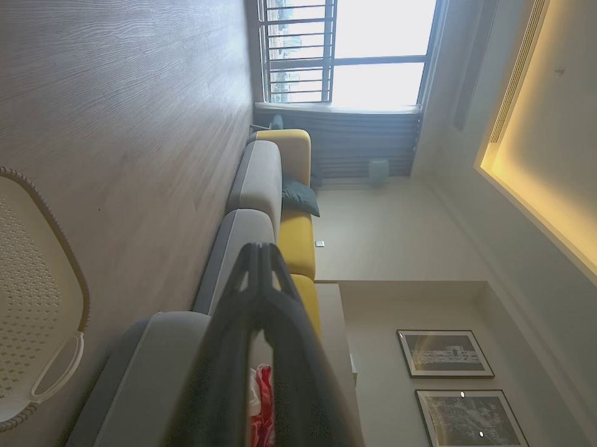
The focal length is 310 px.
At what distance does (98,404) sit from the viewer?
0.596m

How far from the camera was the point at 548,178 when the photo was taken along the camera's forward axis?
2.714m

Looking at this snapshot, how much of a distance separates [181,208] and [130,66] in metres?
0.598

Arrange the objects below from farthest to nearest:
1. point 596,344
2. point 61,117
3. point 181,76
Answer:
point 596,344
point 181,76
point 61,117

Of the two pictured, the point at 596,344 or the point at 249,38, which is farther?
the point at 249,38

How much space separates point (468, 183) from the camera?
3762 millimetres

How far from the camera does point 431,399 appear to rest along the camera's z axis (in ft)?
7.902

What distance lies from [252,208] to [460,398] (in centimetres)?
211.7

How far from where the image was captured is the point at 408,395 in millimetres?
2459

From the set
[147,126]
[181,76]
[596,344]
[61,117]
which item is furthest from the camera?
[596,344]

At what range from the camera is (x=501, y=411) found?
91.40 inches

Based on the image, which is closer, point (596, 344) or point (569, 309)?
point (596, 344)

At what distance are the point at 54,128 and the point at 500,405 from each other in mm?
3106

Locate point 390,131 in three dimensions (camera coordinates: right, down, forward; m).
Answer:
(1.160, -1.190, 3.987)

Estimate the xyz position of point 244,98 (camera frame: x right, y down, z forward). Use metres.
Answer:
(-0.541, -1.248, 2.939)

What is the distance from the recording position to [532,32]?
2.712 m

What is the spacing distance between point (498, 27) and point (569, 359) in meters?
3.075

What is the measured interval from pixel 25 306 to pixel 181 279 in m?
0.830

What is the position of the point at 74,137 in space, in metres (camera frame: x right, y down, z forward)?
(-0.514, -0.198, 0.635)

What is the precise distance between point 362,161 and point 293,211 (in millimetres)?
1660

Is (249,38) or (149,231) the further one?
(249,38)

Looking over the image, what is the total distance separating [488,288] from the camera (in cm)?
301.1

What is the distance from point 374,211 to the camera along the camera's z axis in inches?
150.17
